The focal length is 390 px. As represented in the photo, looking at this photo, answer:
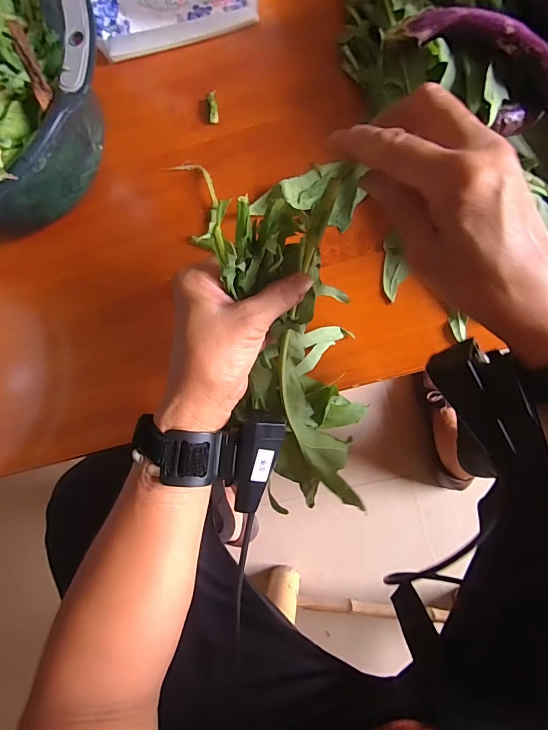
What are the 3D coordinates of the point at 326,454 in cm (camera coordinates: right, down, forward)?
(4.6, 7.8, 34.0)

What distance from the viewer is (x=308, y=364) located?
0.33m

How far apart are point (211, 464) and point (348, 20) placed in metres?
0.42

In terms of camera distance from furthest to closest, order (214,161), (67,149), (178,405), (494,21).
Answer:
1. (214,161)
2. (67,149)
3. (494,21)
4. (178,405)

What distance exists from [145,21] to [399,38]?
254 millimetres

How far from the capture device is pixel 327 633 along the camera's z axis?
0.74 m

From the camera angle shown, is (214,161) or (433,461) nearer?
(214,161)

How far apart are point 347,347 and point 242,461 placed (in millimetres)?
146

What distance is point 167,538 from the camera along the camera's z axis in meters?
0.26

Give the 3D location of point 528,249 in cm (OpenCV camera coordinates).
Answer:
(12.6, -5.7, 19.4)

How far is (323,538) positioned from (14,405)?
57.6 cm

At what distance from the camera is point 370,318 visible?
1.160 feet

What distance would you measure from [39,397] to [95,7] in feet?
1.34

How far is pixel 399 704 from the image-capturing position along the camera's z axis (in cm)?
33.1

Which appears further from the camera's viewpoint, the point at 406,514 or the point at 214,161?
the point at 406,514

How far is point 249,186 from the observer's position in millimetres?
380

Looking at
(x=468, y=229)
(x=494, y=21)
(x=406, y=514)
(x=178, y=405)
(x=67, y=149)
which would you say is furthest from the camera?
(x=406, y=514)

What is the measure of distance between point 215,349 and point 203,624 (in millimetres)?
233

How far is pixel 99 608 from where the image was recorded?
246mm

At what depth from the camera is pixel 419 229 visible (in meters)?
0.21

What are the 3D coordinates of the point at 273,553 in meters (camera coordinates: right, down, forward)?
(-0.001, 0.365, 0.760)

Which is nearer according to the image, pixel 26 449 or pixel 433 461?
pixel 26 449

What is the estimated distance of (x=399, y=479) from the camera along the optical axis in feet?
2.48
